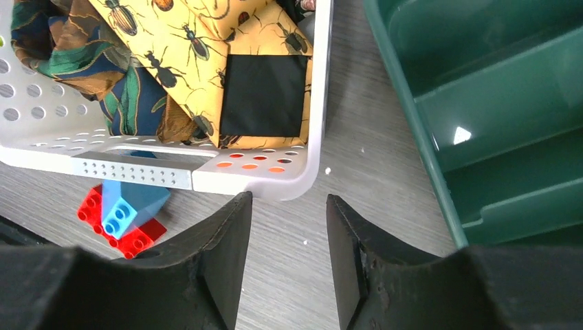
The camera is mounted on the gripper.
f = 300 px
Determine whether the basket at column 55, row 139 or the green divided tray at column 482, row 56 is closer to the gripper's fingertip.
the green divided tray
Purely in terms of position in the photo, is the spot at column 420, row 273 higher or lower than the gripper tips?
lower
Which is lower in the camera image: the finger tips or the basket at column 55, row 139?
the finger tips
